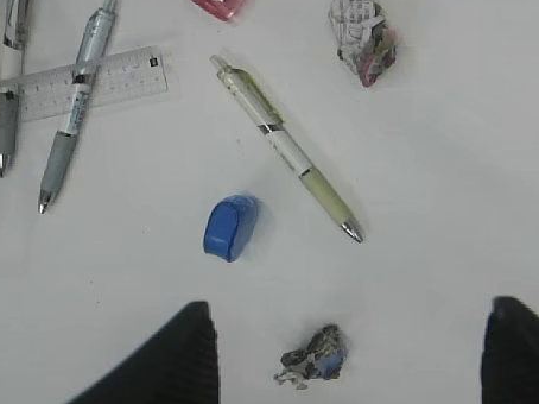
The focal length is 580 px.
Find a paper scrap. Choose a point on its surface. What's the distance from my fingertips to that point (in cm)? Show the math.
Where the fingertips would meet: pixel (346, 316), depth ≈ 12.1 cm
Paper scrap: pixel (316, 359), depth ≈ 34.4 cm
Ahead = object depth - fingertip depth = 34.4 - 12.1 = 22.3 cm
Right of the fingertips ≈ -2.0 cm
Down from the fingertips ≈ 7.2 cm
Total distance = sqrt(ahead^2 + right^2 + down^2) = sqrt(22.3^2 + (-2.0)^2 + 7.2^2) = 23.5 cm
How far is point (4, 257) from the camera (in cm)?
39.8
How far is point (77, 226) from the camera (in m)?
0.389
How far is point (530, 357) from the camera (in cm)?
9.3
